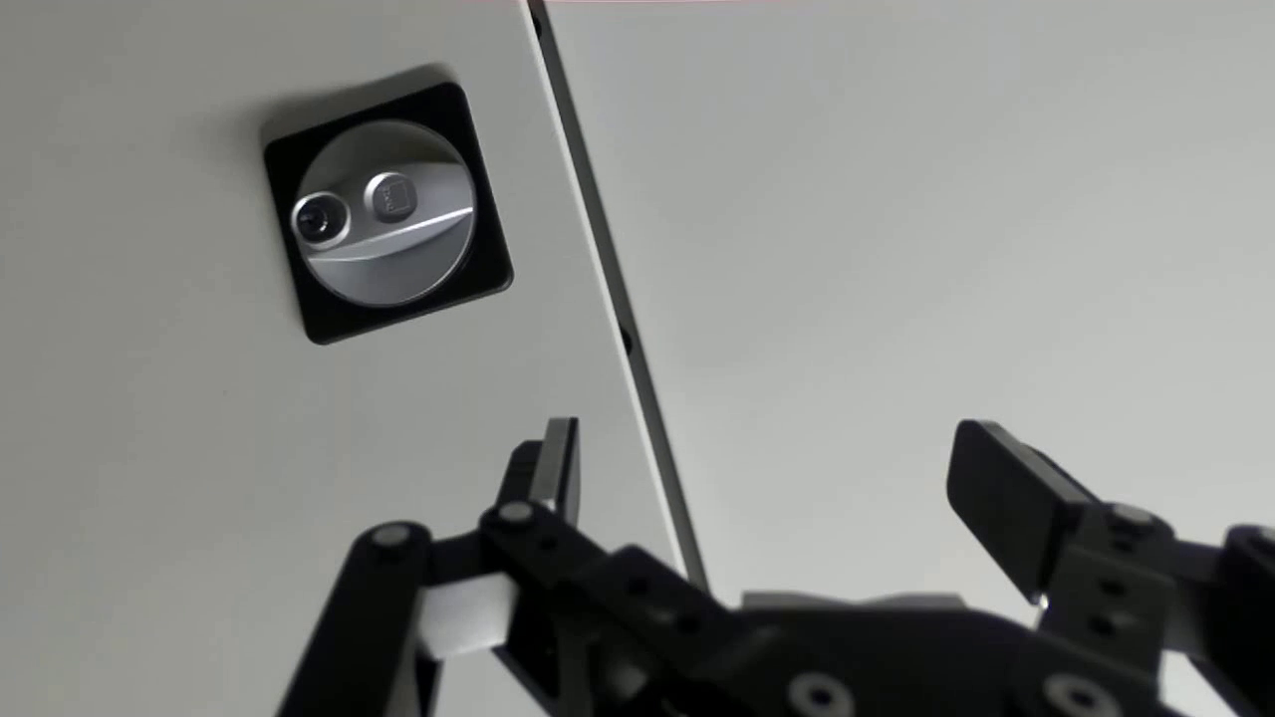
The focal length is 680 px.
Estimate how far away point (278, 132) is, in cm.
28.6
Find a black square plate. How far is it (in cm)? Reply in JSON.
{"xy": [389, 215], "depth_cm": 26.7}
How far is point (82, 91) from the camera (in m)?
0.291
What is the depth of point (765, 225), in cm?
27.2
